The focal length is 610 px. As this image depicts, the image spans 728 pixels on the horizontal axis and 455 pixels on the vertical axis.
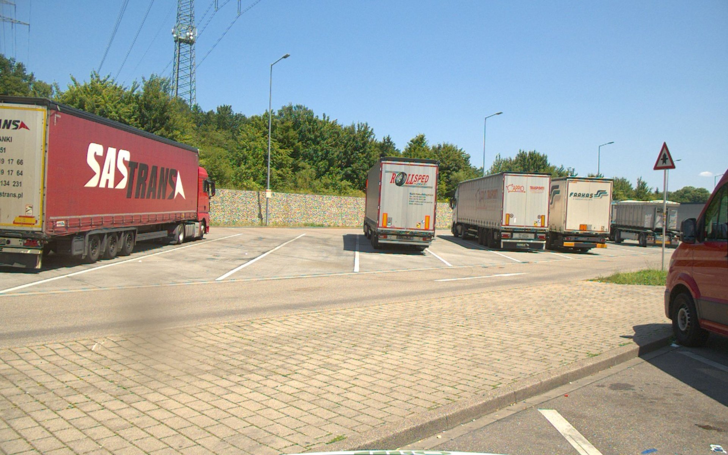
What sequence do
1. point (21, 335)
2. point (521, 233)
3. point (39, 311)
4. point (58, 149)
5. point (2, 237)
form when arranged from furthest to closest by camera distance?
point (521, 233), point (2, 237), point (58, 149), point (39, 311), point (21, 335)

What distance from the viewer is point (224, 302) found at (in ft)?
36.3

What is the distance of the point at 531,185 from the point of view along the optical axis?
32.1 m

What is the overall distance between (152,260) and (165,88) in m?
31.1

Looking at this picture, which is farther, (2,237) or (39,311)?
(2,237)

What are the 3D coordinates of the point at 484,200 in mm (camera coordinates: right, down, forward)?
(6837, -1320, 36705)

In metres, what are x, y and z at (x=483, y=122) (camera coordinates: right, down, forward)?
(12.86, -10.88, 69.14)

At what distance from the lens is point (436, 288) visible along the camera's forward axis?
45.7 ft

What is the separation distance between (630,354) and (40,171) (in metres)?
13.2

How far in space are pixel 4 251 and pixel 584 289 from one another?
13.5m

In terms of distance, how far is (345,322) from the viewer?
844 centimetres

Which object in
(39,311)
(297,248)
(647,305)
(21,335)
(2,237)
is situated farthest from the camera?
(297,248)

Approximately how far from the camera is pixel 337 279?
643 inches

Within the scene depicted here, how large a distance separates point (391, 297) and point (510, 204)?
21329mm

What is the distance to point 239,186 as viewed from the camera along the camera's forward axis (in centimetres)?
4969

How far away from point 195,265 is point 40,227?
488 centimetres

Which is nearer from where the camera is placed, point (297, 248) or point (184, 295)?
point (184, 295)

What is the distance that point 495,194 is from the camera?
3368 cm

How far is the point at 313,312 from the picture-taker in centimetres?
899

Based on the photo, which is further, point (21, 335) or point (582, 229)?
point (582, 229)

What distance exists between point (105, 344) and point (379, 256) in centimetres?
1845

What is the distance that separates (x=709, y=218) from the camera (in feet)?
25.6

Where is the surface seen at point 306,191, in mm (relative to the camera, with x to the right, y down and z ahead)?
(-5578, -2661, 53431)
